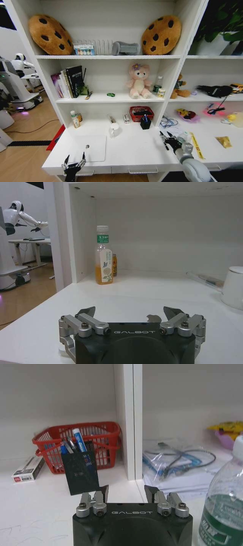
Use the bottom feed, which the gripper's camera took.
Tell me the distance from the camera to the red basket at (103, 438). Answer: 0.412 m
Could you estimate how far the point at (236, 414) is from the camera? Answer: 0.613 m
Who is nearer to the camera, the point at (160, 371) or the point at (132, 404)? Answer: the point at (132, 404)
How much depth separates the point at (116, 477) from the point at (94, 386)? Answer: 0.090 m
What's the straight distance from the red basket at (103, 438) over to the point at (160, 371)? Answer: 0.325 m
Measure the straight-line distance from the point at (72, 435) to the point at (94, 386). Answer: 0.191 m
